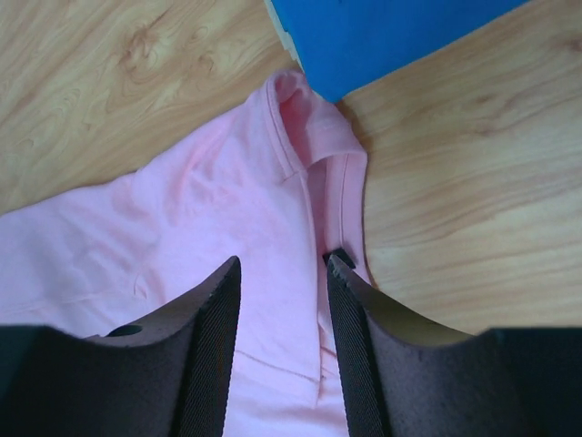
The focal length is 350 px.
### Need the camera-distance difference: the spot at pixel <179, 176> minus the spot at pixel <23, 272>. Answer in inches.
-6.7 in

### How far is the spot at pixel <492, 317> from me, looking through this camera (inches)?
7.6 in

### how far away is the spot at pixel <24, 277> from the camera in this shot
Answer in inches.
16.9 in

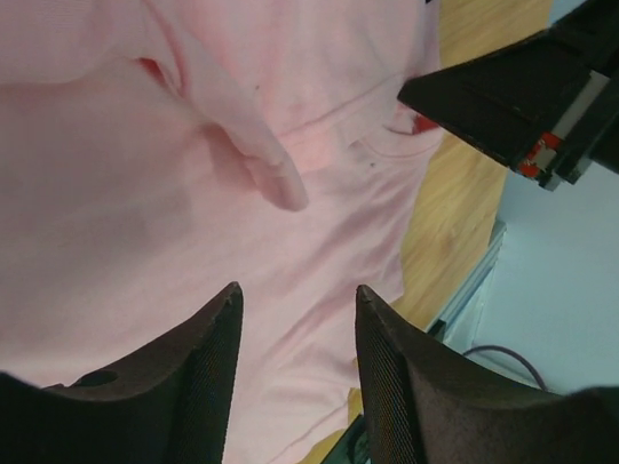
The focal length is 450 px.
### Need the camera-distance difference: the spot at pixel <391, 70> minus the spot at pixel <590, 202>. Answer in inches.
-13.5 in

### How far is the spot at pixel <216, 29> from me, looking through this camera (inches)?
5.7 in

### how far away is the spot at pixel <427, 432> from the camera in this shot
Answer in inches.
2.6 in

